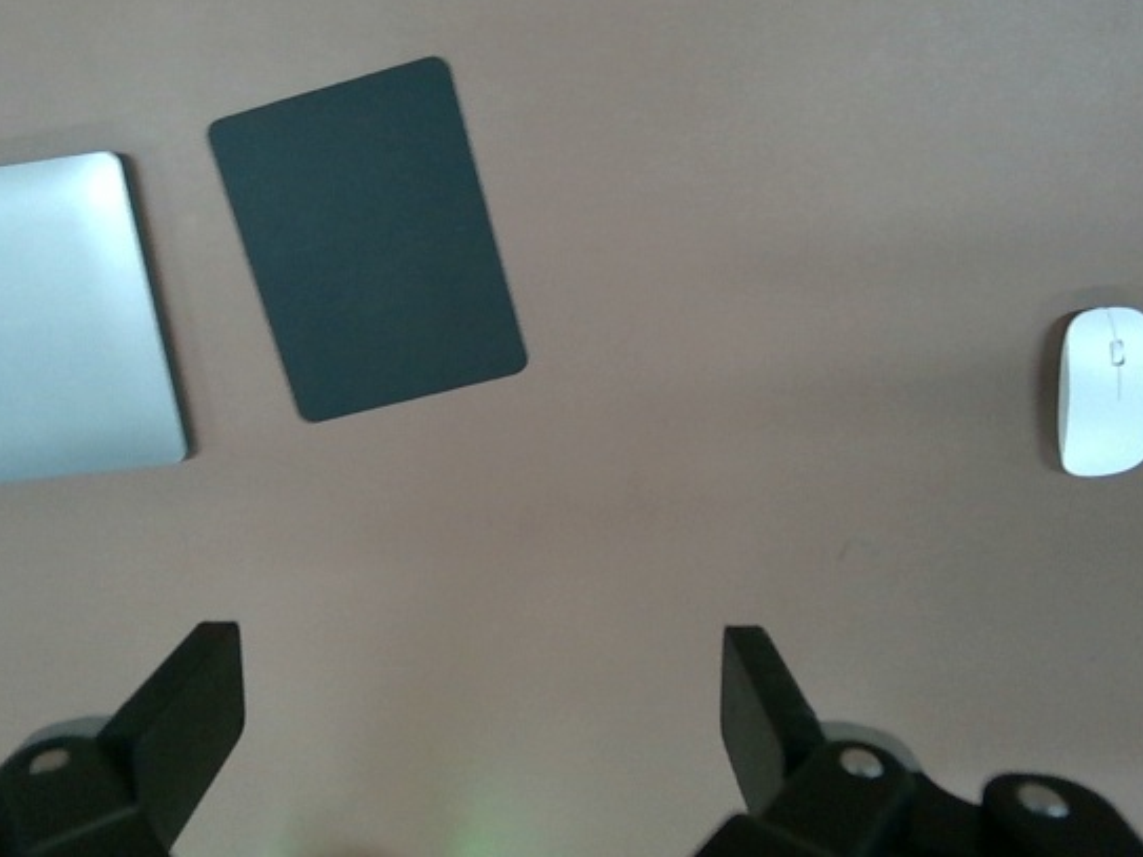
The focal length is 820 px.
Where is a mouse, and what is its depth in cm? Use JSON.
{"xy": [1112, 350], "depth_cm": 50.8}
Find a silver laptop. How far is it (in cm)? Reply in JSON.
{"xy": [9, 352], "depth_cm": 55.1}
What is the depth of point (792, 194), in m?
0.518
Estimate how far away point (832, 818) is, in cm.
9.3
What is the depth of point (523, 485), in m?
0.568
